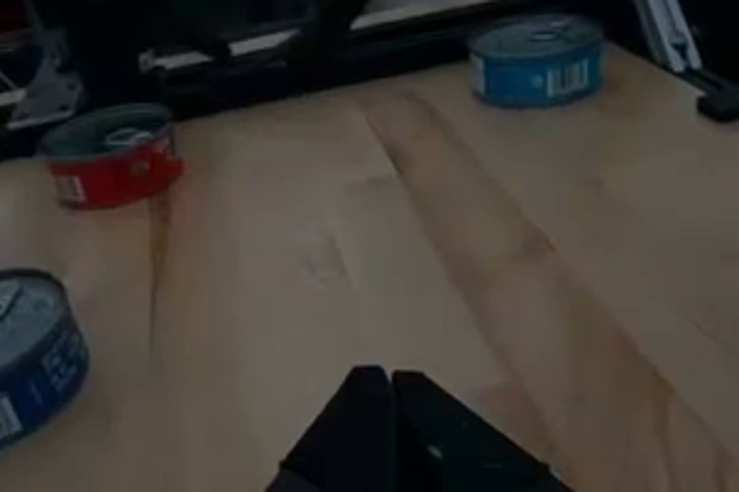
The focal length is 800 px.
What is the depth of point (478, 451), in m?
0.08
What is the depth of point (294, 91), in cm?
59.0
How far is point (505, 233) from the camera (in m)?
0.37
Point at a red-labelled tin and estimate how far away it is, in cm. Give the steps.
Location: (111, 155)
Edges: (52, 171), (173, 141)
Size in the image = √((173 - 52)² + (171 - 141)²) = 125 px
Actual size ≈ 7.3 cm
Depth = focal length × actual size / size in the image = 800 × 7.3 / 125 = 46.7 cm
